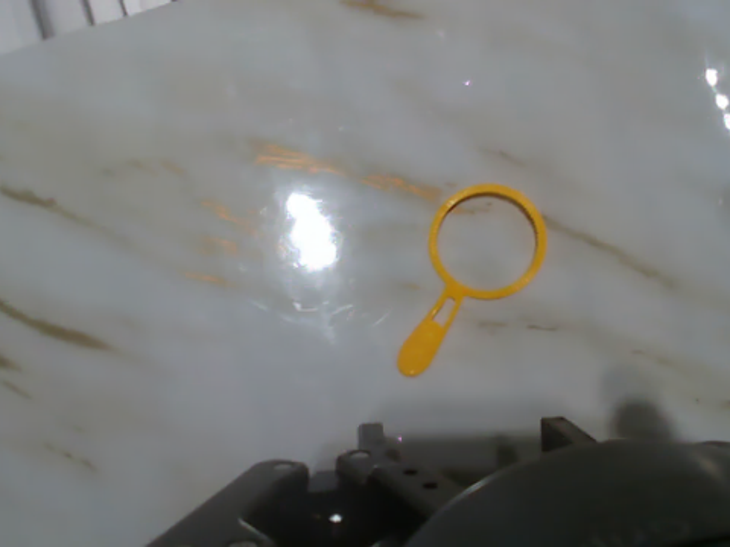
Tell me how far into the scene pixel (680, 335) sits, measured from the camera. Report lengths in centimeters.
36.1 cm.
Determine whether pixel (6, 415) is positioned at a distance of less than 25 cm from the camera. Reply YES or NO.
NO.
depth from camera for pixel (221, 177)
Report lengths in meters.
0.359 m.
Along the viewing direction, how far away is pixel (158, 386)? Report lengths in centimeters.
35.0 cm.
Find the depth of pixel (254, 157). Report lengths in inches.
14.2 in.
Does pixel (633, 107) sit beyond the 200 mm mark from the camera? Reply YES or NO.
YES.
